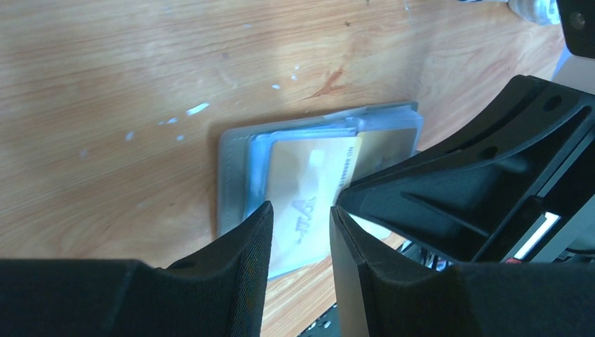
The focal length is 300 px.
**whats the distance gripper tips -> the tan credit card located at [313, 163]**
Something like 2.5 cm.

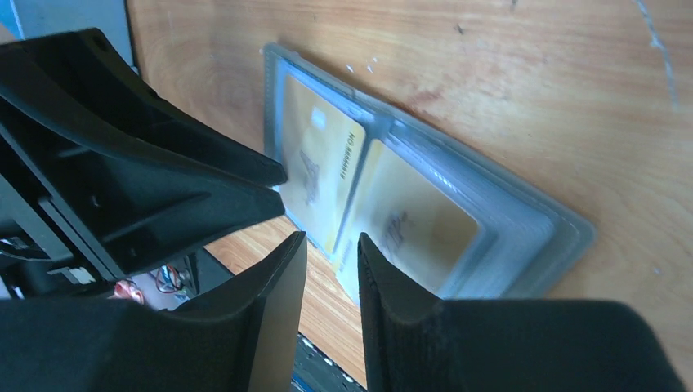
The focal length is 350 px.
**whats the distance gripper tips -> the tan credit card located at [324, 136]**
Something like 4.8 cm.

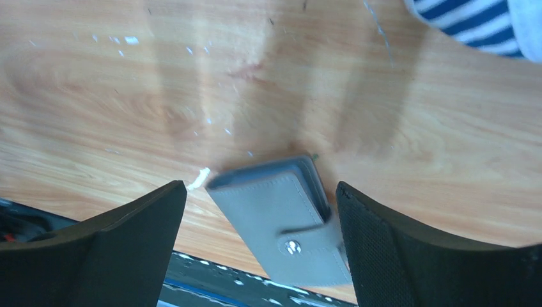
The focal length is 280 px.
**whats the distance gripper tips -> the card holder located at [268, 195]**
Something like 2.1 cm.

